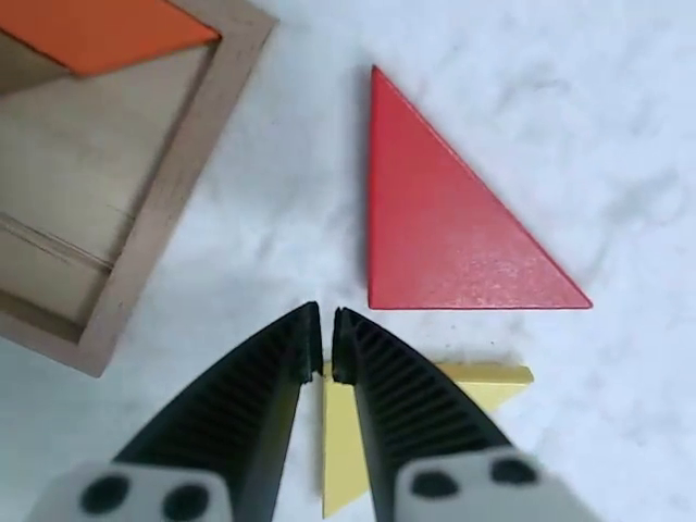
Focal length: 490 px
Prompt: Is it the case that the spot at column 137, row 363 is closer to the camera than the red triangle @ column 447, row 239? Reply YES or NO.
Response: NO

Prompt: When you look at this picture and think about how far things are from the camera, which would you say is nearer, the spot at column 119, row 387 or the spot at column 251, row 112?
Response: the spot at column 251, row 112

Prompt: How much farther away does the spot at column 667, row 315 sit than the spot at column 17, row 37? I need it in millimeters. No need to be exact.
Response: 40 millimetres

Prompt: Estimate depth: the spot at column 314, row 482. I need it in millimeters. No need to be exact.
Response: 185 millimetres

Prompt: Next, the distance between the spot at column 667, row 315 and the red triangle @ column 447, row 239. I need it in millimeters. No need to be exact.
Response: 79 millimetres

